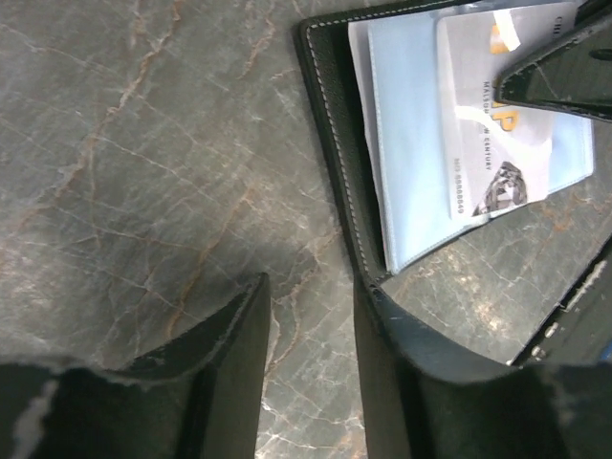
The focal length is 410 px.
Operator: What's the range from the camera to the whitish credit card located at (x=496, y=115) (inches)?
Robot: Approximately 7.1 inches.
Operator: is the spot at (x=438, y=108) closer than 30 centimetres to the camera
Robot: Yep.
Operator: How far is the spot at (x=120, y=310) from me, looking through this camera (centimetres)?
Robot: Maybe 13.3 centimetres.
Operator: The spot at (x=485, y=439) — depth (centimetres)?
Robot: It's roughly 4.3 centimetres from the lens.
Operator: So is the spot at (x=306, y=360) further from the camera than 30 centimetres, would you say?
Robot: Nope.
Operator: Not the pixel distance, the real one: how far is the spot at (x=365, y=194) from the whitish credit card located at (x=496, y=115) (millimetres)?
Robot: About 72 millimetres.
